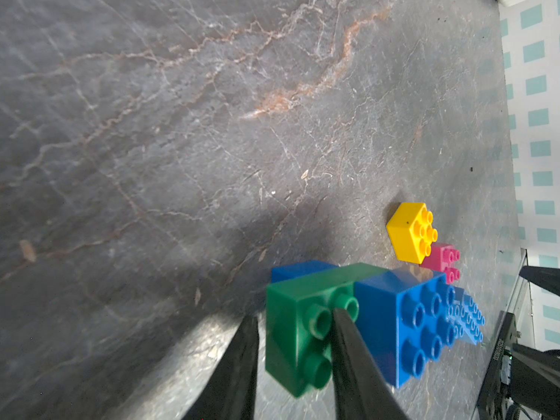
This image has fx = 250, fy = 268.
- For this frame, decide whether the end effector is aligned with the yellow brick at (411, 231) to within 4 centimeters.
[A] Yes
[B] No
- [B] No
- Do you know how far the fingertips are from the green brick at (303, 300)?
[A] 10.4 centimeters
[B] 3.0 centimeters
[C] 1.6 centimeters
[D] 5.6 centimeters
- [C] 1.6 centimeters
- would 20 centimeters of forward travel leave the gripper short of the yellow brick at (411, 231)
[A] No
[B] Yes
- [A] No
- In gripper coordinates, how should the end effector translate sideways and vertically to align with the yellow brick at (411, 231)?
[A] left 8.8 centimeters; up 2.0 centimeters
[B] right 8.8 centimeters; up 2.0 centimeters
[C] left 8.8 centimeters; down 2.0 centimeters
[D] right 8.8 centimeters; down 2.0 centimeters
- [D] right 8.8 centimeters; down 2.0 centimeters
